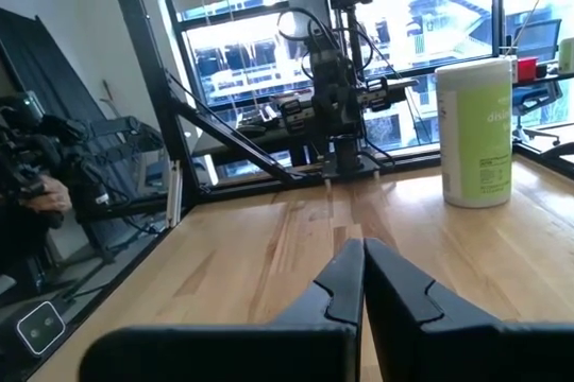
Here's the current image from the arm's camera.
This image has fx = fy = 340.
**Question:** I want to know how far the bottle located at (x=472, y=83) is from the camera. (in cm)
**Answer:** It's 46 centimeters away.

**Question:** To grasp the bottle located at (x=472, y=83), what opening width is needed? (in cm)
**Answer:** That'd be about 10 centimeters.

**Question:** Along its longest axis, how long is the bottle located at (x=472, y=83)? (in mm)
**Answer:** Approximately 213 millimeters.

